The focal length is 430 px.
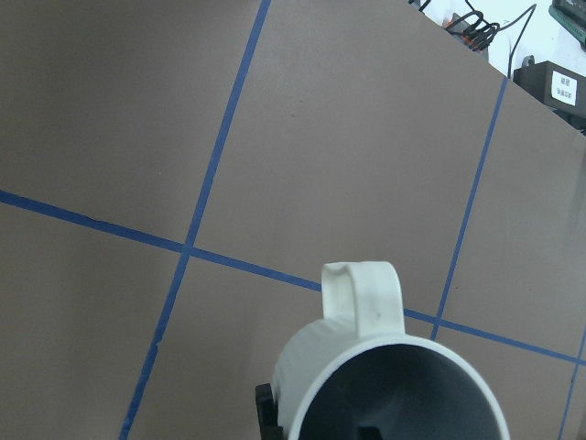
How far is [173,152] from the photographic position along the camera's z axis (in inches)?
17.47

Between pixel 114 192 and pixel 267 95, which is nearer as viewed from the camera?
pixel 114 192

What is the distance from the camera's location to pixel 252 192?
48.7 cm

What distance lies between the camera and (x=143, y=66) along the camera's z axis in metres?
0.42

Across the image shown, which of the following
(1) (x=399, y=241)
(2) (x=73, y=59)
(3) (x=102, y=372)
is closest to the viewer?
(2) (x=73, y=59)

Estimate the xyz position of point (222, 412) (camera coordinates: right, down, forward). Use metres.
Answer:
(-0.080, 0.216, 0.486)

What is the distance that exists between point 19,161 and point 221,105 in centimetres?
20.0

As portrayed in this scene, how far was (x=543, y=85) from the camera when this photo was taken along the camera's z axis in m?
0.78

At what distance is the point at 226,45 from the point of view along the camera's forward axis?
463 millimetres

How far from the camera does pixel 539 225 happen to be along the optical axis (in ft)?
2.42

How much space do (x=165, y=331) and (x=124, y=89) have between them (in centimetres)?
25.0

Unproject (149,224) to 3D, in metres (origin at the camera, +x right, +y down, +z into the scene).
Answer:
(-0.147, 0.002, 0.437)

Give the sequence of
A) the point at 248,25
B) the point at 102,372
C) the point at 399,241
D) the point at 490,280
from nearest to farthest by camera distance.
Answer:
the point at 102,372, the point at 248,25, the point at 399,241, the point at 490,280

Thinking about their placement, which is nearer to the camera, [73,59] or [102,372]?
[73,59]

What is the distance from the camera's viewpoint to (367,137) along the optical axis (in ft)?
1.83

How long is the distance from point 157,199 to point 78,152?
8.4cm

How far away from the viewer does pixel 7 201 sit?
38.0 centimetres

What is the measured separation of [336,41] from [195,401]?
45.3 centimetres

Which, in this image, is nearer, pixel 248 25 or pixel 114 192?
pixel 114 192

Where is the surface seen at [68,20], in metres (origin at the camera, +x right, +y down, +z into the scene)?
(-0.209, -0.187, 0.393)

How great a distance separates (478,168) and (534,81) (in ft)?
0.93

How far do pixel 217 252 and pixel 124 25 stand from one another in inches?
9.71

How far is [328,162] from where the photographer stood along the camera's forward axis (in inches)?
20.94
